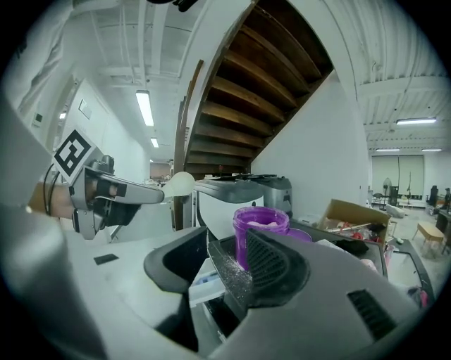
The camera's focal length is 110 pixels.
Input: I'm wondering whether the white scoop at (182,183) is less wide than 0.037 metres. (Y/N)
Output: N
Input: Please report the distance between the lens and the white scoop at (182,183). (in metres) Reply in plain English.
Output: Relative to the camera, the white scoop at (182,183) sits at a depth of 0.200 metres.
